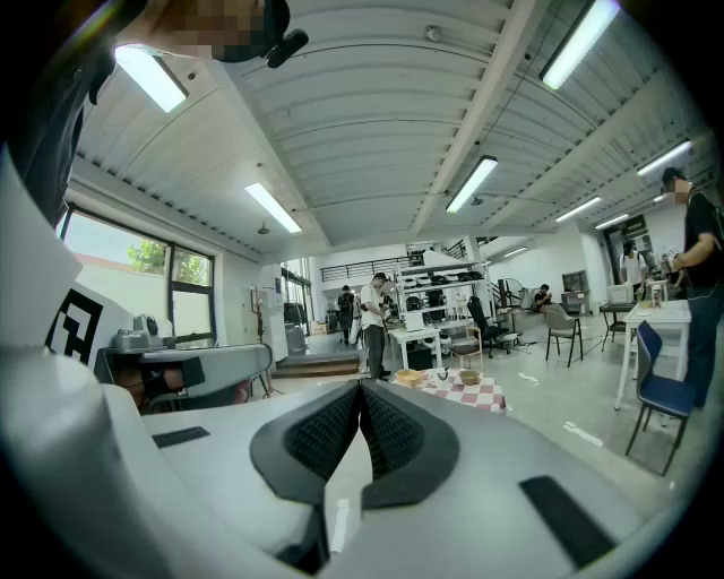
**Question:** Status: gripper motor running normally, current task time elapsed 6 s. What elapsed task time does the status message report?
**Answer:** 6 seconds

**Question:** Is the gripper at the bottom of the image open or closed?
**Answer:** The gripper appears to be closed or nearly closed, as the tips of its jaws meet.

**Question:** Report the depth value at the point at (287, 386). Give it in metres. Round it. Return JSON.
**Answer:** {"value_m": 2.7}

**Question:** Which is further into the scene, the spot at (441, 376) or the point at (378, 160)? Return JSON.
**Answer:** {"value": "point at (378, 160)"}

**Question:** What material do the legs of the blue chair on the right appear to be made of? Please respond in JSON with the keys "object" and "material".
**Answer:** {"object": "blue chair legs", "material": "metal"}

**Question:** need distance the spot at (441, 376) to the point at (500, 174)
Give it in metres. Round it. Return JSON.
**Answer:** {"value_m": 3.1}

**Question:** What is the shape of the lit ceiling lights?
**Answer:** The lit ceiling lights are long and rectangular.

